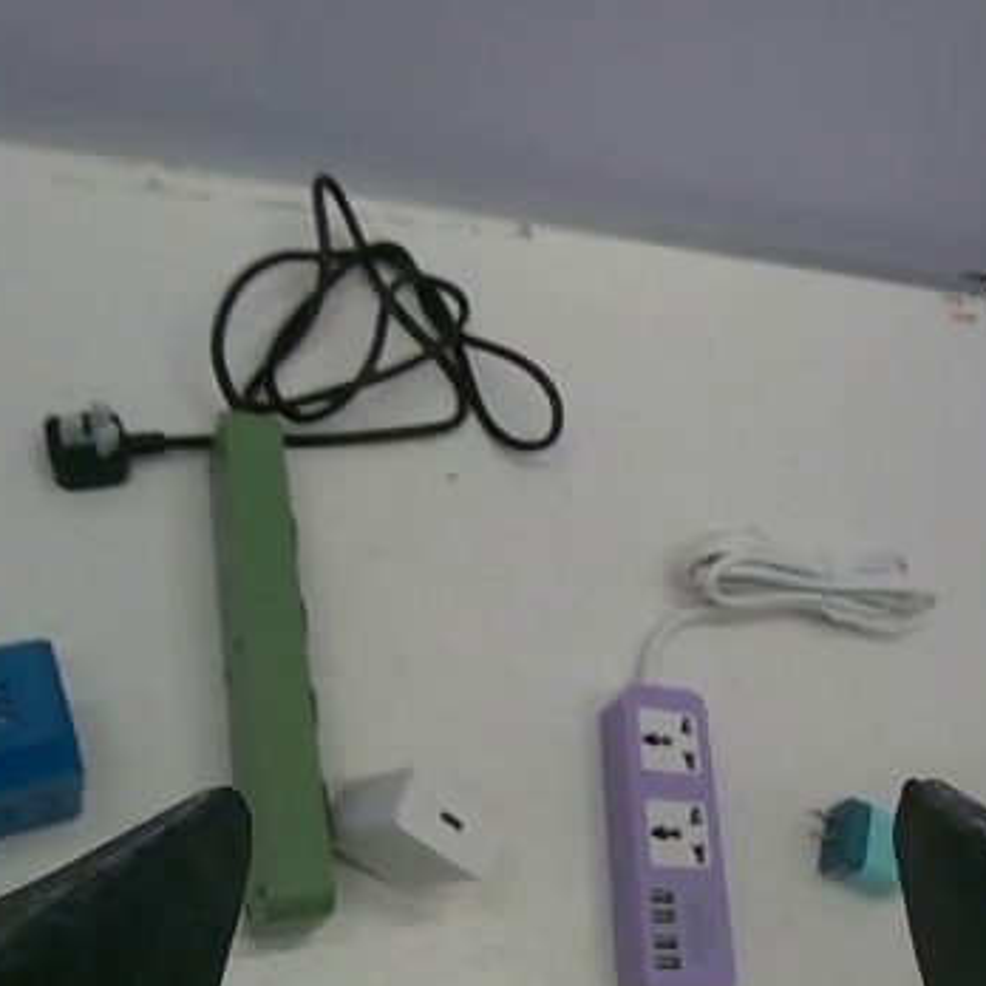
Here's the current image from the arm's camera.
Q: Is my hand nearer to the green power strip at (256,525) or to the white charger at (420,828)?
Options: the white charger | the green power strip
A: the white charger
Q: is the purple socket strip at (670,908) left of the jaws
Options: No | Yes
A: No
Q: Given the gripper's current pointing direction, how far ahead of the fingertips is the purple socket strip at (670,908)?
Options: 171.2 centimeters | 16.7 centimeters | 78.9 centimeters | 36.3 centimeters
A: 16.7 centimeters
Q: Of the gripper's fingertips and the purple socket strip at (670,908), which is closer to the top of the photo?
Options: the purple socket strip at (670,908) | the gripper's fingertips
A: the gripper's fingertips
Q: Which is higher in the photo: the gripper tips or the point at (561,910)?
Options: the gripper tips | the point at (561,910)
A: the gripper tips
